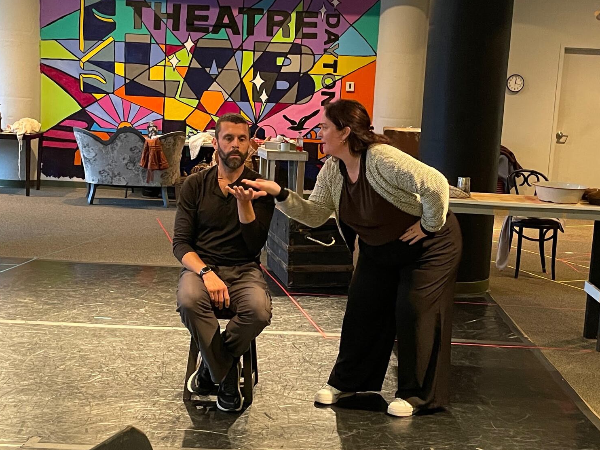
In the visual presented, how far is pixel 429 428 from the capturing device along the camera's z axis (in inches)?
125

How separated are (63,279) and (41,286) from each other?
0.25 metres

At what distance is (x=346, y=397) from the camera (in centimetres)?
346

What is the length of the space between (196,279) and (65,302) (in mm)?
1891

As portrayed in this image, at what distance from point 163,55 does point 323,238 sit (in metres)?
5.39

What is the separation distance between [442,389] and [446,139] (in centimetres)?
233

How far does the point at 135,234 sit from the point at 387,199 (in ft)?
14.6

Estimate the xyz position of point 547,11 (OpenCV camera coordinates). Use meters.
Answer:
(3.08, -2.65, 9.45)

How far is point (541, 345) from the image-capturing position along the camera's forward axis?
444 cm

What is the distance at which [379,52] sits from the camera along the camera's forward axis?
9.81 metres

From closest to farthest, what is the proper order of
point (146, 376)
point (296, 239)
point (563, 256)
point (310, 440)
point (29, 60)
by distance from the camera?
point (310, 440) → point (146, 376) → point (296, 239) → point (563, 256) → point (29, 60)

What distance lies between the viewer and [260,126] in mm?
10076

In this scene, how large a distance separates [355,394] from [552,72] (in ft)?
23.9

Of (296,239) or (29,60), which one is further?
(29,60)

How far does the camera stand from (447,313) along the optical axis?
331 centimetres

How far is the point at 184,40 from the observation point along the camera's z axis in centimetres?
984

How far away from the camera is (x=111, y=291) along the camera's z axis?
5.11 m

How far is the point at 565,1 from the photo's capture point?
943 cm

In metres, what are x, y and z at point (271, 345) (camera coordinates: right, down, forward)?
(-0.16, 0.66, 4.18)

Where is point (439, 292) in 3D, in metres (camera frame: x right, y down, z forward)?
(0.59, 0.29, 3.25)

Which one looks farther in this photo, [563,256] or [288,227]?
[563,256]

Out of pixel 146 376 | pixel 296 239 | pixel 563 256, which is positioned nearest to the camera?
pixel 146 376

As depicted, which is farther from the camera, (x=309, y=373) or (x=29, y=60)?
(x=29, y=60)
